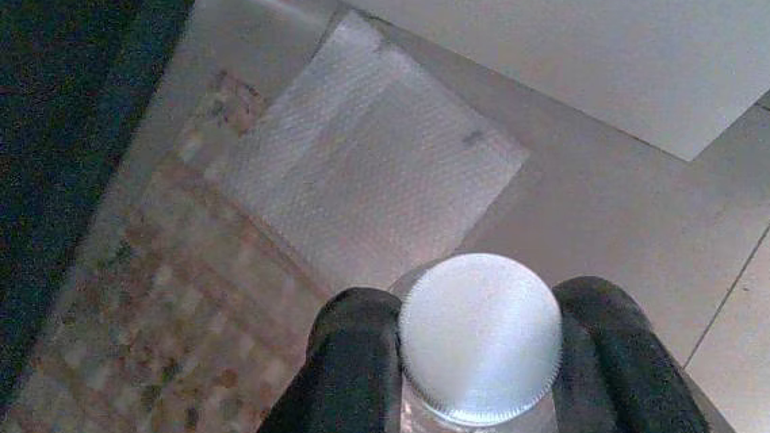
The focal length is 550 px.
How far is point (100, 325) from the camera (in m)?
0.77
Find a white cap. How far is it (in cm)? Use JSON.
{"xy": [479, 317], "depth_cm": 8.7}
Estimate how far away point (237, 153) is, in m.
0.72
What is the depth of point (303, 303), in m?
0.70
